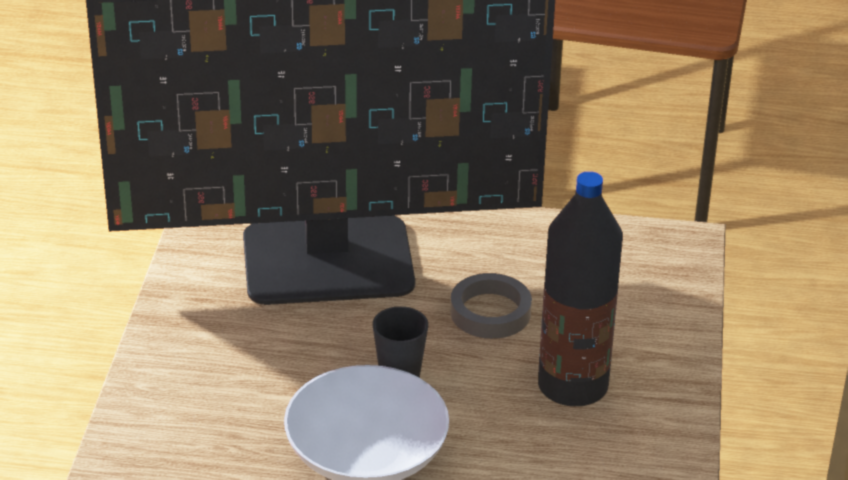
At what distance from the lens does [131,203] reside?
2.581m

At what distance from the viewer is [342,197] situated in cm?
261.5

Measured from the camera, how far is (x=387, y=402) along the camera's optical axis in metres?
2.439

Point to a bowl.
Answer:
(366, 423)

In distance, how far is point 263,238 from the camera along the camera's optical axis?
2.703 m

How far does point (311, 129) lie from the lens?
100.16 inches

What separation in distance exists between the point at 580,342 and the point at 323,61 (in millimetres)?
469

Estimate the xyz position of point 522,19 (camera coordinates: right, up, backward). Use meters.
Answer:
(0.121, 0.271, -2.481)

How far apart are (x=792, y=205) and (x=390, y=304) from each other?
6.345 ft

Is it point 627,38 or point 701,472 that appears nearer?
point 701,472

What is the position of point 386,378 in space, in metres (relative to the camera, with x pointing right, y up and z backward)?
(-0.045, -0.167, -2.441)

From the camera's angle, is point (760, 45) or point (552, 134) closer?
point (552, 134)

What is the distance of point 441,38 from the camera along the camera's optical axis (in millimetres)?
2484

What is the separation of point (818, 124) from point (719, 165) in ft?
0.971

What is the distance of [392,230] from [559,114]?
1.942m

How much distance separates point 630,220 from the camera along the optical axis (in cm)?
276.4

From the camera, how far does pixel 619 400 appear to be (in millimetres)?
2473

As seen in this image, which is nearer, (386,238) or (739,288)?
(386,238)
